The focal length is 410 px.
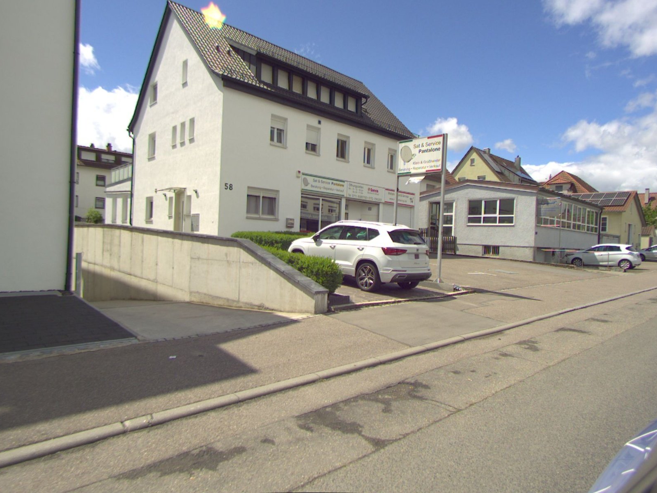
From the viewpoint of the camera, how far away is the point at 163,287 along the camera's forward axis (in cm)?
1269

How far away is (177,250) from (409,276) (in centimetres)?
687

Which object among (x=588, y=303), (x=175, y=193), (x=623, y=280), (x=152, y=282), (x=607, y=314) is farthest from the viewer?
(x=175, y=193)

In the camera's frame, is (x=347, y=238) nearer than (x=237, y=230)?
Yes

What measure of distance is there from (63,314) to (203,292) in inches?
168

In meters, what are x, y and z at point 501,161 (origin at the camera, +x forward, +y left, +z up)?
(52.02, -21.65, 10.28)

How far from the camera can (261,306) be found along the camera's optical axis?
8689 millimetres

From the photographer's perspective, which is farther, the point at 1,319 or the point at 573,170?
the point at 573,170

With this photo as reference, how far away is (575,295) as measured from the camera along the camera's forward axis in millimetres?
11774

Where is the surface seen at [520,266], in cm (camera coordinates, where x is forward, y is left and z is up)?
(1924, -886, -90)

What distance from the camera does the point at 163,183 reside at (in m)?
21.0

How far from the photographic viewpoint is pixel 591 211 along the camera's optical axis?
35963 mm

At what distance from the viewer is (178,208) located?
20.0m

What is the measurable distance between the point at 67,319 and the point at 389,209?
790 inches

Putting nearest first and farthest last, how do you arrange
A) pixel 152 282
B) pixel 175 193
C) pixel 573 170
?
pixel 152 282 → pixel 175 193 → pixel 573 170

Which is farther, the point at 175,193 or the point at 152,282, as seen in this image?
the point at 175,193

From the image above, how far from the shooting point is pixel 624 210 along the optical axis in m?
38.8

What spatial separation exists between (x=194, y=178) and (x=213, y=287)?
9488 mm

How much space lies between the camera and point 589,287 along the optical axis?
13.7 metres

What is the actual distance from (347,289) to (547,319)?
414 centimetres

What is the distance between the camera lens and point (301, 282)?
761 centimetres

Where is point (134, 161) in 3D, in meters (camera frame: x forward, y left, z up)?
(24.55, 11.96, 5.02)

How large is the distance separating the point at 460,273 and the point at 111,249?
1409 cm
